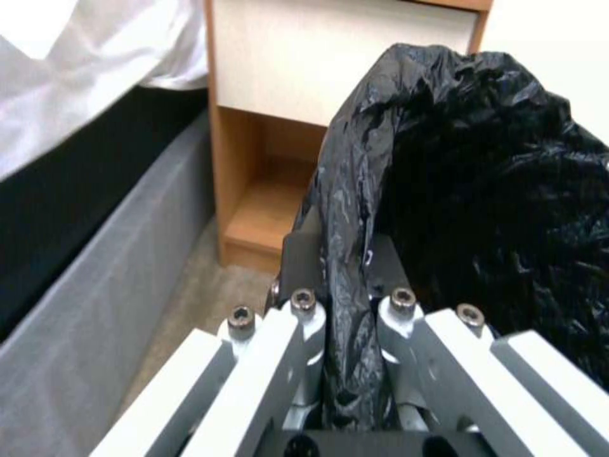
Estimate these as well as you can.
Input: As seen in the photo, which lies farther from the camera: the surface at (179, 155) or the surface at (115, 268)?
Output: Probably the surface at (179, 155).
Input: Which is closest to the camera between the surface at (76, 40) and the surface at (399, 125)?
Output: The surface at (399, 125) sits closer.
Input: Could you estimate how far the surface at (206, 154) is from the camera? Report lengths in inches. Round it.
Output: 27 inches or so.
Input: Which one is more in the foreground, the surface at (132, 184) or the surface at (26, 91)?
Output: The surface at (26, 91), I think.
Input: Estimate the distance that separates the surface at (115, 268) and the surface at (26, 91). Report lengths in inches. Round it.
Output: roughly 8 inches
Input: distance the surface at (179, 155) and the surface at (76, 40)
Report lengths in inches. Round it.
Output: roughly 13 inches
